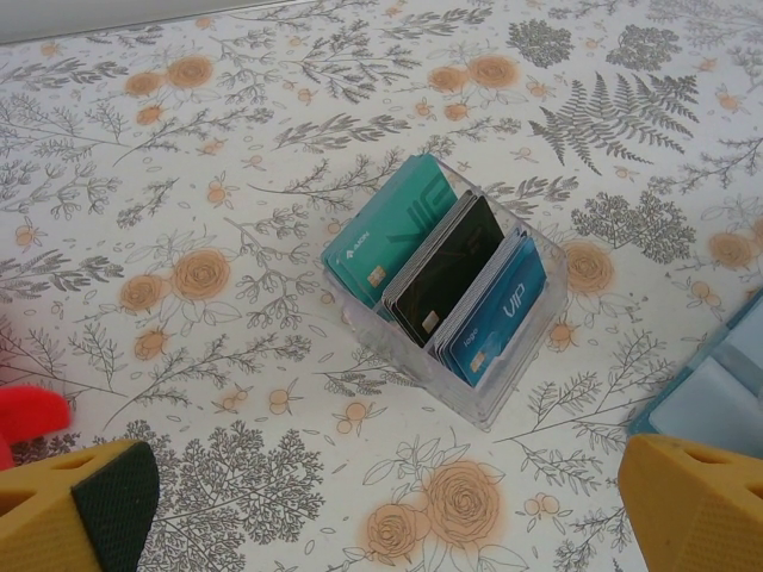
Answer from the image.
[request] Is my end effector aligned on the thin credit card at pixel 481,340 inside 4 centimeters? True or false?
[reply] false
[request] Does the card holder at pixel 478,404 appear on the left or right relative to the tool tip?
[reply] right
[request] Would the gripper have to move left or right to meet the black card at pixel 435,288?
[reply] right
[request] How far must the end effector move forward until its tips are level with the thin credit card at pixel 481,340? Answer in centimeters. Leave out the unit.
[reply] 14.4
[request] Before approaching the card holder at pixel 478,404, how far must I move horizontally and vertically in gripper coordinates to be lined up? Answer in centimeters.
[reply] right by 5.2 and down by 9.5
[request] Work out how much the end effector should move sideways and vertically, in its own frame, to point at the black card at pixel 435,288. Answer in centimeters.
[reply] right by 2.9 and down by 4.0
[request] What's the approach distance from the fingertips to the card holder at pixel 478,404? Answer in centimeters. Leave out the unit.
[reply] 13.3
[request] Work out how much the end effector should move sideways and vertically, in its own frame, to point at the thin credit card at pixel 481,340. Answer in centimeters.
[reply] right by 5.2 and down by 6.1
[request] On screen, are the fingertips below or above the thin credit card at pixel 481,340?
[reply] below
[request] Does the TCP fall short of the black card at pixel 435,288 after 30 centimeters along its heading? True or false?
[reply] false
